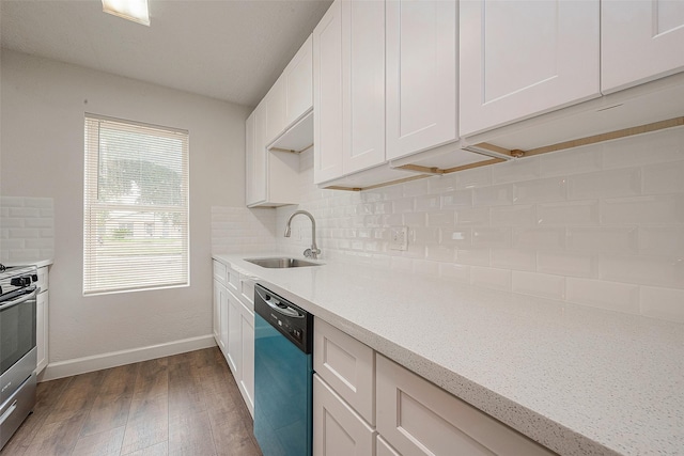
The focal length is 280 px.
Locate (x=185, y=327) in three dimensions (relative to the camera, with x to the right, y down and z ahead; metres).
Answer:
(-1.51, 0.96, 2.71)

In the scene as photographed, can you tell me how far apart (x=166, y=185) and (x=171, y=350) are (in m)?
1.55

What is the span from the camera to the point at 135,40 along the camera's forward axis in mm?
2027

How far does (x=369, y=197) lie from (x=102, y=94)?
8.21 ft

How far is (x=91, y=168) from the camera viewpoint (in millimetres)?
2373

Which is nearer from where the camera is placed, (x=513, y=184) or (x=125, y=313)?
(x=513, y=184)

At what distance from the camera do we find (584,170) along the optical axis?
0.84m

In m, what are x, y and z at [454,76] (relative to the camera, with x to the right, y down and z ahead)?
(0.34, -0.46, 0.86)

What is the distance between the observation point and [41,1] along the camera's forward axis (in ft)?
5.55

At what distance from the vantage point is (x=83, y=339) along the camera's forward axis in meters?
2.32

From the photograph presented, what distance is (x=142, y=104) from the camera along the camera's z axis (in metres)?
2.55

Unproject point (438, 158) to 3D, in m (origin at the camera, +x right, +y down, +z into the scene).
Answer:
(0.36, -0.26, 1.05)

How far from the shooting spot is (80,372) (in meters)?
2.27

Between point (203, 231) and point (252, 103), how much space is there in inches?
56.5

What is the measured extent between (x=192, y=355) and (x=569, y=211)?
3002 mm

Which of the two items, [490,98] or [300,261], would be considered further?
[300,261]

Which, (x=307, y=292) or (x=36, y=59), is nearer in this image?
(x=307, y=292)

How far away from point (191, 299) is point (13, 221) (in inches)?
54.7

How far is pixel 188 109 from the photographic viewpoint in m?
2.75

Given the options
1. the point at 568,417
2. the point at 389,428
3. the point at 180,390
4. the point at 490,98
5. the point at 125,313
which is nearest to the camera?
the point at 568,417

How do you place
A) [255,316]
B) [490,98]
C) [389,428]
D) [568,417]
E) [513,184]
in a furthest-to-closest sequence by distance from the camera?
[255,316] > [513,184] > [490,98] > [389,428] > [568,417]

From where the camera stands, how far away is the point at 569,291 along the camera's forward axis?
34.2 inches

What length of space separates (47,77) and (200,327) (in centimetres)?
242
